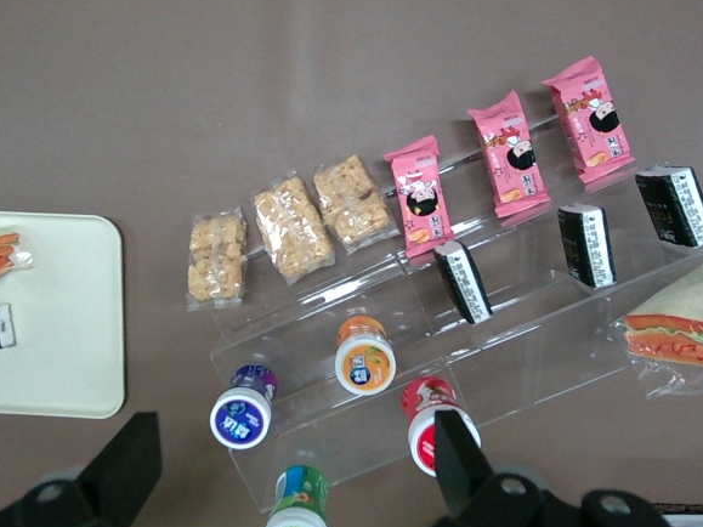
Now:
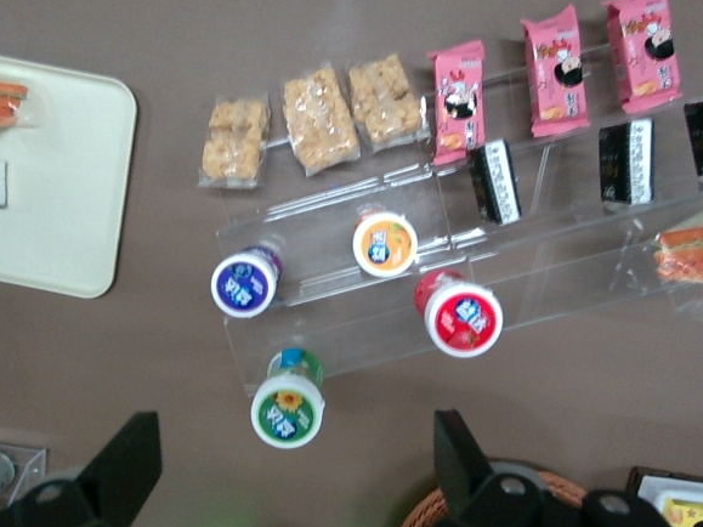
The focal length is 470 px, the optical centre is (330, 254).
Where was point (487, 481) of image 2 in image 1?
on the gripper
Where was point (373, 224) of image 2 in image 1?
[350, 349]
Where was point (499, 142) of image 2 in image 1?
[459, 251]
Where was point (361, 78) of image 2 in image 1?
[325, 183]
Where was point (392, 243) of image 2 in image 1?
[371, 364]
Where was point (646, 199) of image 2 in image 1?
[609, 282]
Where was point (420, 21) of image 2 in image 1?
[374, 117]
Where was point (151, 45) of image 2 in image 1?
[125, 178]
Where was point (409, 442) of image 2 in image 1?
[427, 509]
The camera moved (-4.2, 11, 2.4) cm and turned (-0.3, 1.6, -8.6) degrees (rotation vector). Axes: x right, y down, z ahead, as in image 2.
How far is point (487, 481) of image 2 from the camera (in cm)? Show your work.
Match in image 1: it moves with the camera, so can't triangulate
Depth ≈ 9.8 cm
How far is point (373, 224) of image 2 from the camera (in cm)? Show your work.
Match in image 1: (350, 349)
Lens distortion: small
With the camera's turn undone = (350, 349) rotated by (0.3, -1.6, 8.6) degrees = (323, 347)
Parallax in y = 347 - 224 = 123 px
Pixels from centre = 347 - 254 = 93 px
Depth = (focal length * move down - pixels from centre * move ahead) / parallax = (470 * 11 - 93 * 2.4) / 123 = (5170 - 223.2) / 123 = 4946.8 / 123 = 40.2 cm
